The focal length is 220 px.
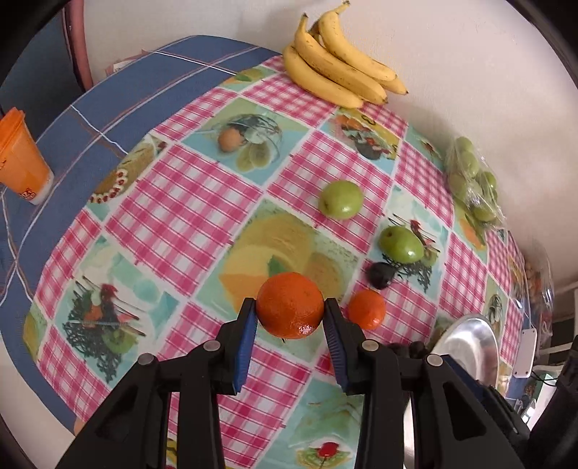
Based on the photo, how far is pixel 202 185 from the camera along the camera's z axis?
0.669ft

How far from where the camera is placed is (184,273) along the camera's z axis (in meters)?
0.175

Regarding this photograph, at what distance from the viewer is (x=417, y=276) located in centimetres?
23.0

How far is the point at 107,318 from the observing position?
14.2 centimetres

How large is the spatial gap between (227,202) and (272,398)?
18.4 centimetres

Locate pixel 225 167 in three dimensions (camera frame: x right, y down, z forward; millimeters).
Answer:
(-66, -85, 215)

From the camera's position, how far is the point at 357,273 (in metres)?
0.214

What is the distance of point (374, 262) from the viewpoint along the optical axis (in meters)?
0.222

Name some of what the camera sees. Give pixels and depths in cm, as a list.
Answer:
- checked tablecloth (202, 202): 19.9 cm

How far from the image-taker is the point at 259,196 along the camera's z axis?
21.3 cm

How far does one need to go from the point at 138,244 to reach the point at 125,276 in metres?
0.032

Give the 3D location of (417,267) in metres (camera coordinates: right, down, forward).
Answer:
(0.156, 0.023, 0.234)

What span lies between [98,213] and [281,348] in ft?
0.754

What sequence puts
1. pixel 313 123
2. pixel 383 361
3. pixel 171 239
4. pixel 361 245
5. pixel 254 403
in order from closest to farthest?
pixel 383 361
pixel 254 403
pixel 171 239
pixel 361 245
pixel 313 123

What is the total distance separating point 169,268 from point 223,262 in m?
0.050

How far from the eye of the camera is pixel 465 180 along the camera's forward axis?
258mm

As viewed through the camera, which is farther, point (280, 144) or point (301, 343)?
point (280, 144)

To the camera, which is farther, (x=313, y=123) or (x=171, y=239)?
(x=313, y=123)
